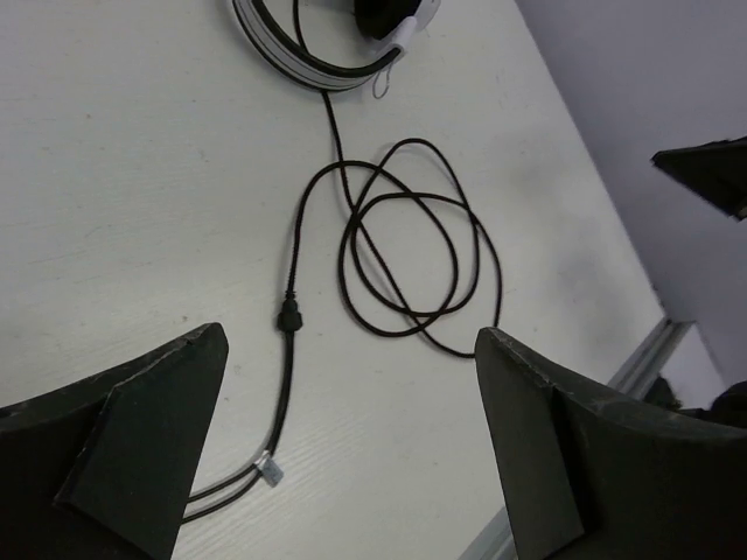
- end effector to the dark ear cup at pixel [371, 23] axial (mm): 394
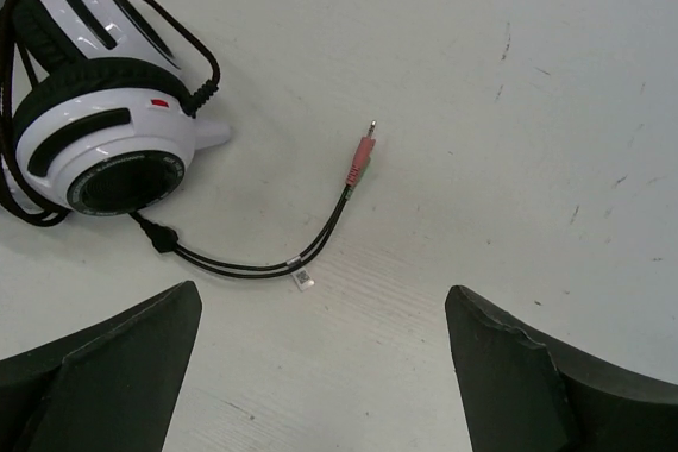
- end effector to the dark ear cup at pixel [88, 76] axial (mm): 131
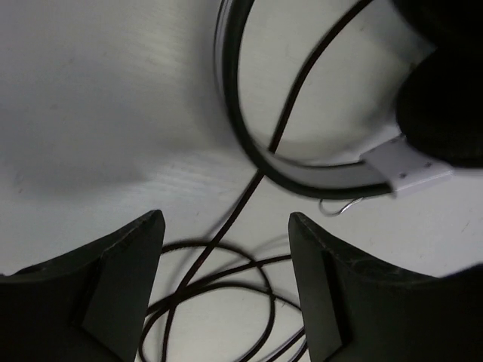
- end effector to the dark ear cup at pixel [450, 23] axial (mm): 101
